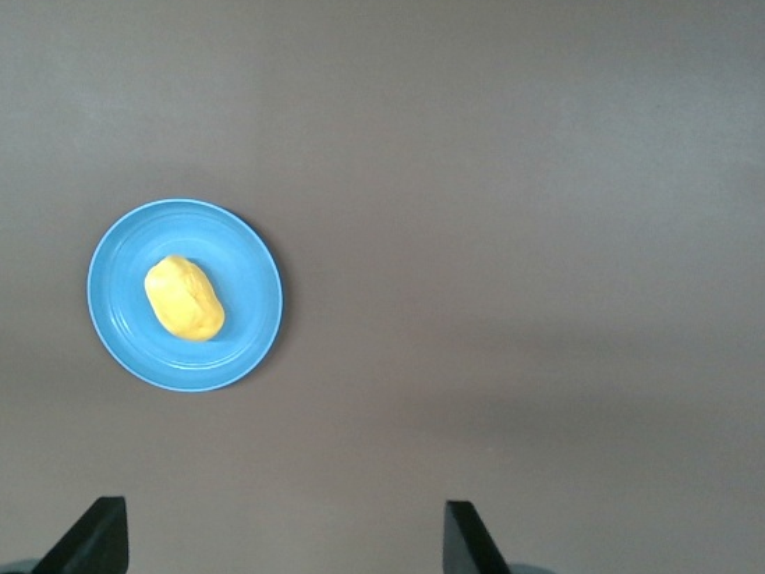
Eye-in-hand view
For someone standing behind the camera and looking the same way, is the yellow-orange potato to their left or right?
Left
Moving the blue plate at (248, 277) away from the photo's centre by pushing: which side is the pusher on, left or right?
Right
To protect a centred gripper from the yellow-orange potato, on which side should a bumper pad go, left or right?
Left
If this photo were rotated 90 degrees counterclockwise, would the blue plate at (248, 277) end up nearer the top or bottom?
Bottom
